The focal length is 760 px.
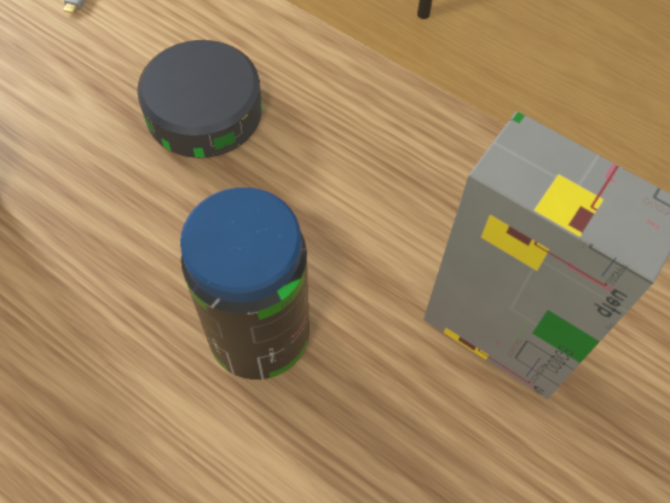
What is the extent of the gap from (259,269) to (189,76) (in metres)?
0.226

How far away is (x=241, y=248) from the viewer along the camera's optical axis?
0.365 metres

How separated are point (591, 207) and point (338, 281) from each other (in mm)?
206

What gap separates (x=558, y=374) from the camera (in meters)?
0.432

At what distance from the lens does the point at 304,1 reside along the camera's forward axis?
1.643 m

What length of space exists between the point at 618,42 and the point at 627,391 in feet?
4.331

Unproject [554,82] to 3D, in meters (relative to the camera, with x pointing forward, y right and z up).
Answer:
(1.553, 0.448, 0.344)

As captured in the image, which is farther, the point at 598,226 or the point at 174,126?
the point at 174,126

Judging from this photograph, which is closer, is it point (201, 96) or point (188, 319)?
point (188, 319)

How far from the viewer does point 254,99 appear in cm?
52.9

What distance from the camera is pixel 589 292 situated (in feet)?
1.150

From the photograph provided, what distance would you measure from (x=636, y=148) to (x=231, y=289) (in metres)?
1.311

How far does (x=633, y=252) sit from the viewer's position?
1.056 ft

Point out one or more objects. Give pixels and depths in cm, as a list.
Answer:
- jar [248,281]: 35.7 cm
- box [548,253]: 34.7 cm
- can [201,98]: 52.4 cm

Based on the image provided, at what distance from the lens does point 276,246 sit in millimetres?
366

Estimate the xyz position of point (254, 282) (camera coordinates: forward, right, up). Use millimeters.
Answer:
(357, -37, -14)

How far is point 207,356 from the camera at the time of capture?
18.76 inches

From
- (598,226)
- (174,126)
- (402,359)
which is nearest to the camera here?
(598,226)
